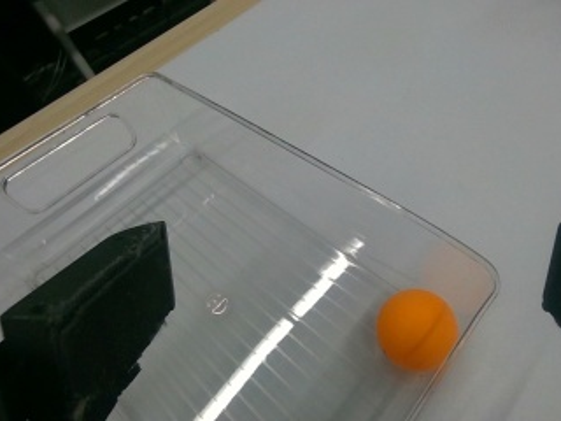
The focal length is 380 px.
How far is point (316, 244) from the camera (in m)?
0.260
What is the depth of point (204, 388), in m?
0.214
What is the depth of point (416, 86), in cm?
34.5
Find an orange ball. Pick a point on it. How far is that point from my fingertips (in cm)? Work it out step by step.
Where the fingertips would meet: at (356, 235), depth: about 11.4 cm
Orange ball: at (416, 321), depth: about 18.0 cm
Ahead = object depth - fingertip depth = 18.0 - 11.4 = 6.6 cm
Right of the fingertips: about 3.4 cm
Down from the fingertips: about 4.5 cm
Distance = sqrt(ahead^2 + right^2 + down^2) = sqrt(6.6^2 + 3.4^2 + 4.5^2) = 8.7 cm
